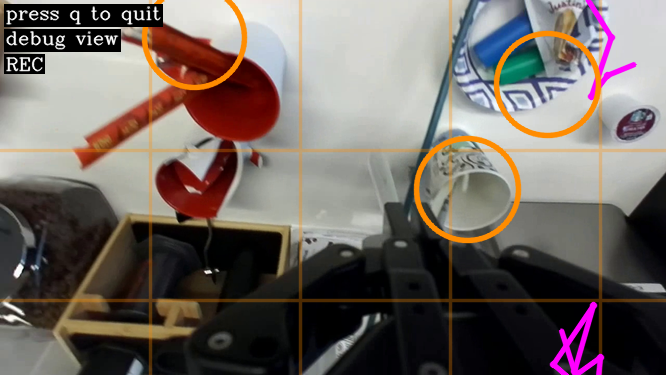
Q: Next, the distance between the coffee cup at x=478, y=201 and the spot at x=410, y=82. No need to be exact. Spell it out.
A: sixteen centimetres
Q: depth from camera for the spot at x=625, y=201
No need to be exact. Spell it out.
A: fifty-six centimetres
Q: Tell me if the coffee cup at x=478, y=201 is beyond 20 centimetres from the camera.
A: yes
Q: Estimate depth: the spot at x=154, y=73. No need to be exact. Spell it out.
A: forty-five centimetres
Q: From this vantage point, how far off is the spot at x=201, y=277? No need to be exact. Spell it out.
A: sixty-three centimetres
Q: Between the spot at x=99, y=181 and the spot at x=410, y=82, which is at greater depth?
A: the spot at x=99, y=181
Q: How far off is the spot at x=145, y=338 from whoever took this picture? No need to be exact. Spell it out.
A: forty-nine centimetres
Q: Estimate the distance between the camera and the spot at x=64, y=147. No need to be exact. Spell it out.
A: fifty-three centimetres
